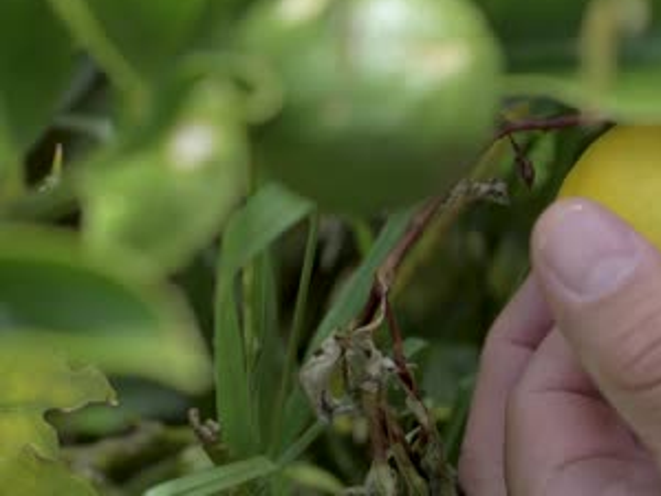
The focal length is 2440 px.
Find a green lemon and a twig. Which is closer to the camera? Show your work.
Green lemon: at (373, 84), depth ≈ 40.8 cm
Twig: at (413, 239), depth ≈ 68.1 cm
Compare the depths: 40.8 < 68.1
Answer: green lemon
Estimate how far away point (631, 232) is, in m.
0.613
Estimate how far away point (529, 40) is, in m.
0.449
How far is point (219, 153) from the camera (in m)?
0.406
